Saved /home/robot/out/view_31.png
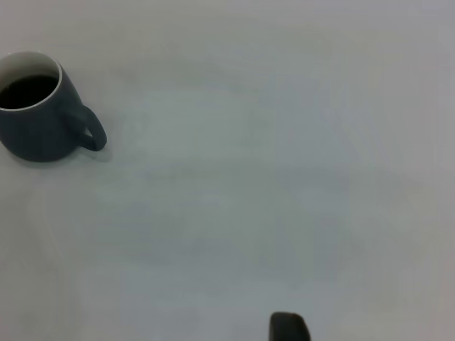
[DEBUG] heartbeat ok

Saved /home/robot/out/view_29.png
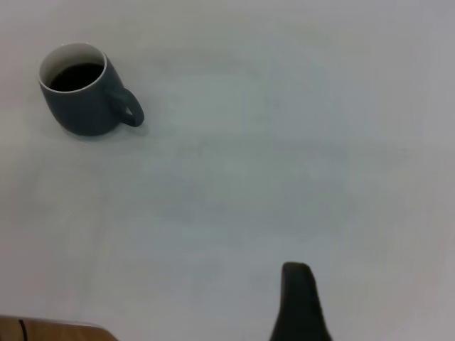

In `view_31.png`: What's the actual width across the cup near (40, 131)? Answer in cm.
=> 9.2
